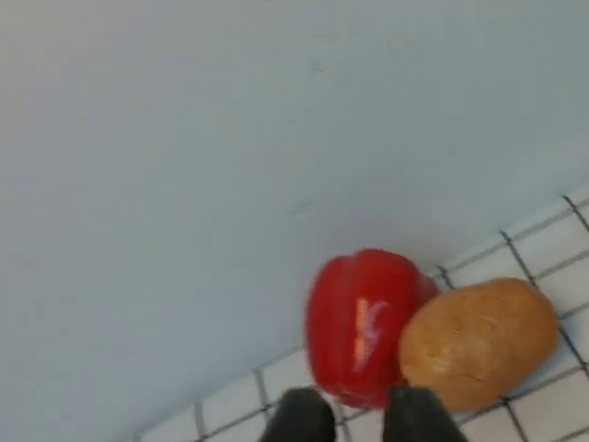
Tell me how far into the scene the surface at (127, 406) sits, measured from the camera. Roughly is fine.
0.63 m.
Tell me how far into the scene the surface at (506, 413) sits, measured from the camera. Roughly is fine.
0.52 m.
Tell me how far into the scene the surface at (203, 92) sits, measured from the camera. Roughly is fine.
0.53 m.
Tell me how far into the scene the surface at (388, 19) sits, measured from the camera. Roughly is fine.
0.53 m.
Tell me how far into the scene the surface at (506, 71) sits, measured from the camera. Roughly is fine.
0.57 m.
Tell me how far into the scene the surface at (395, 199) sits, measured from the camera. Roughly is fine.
0.59 m.
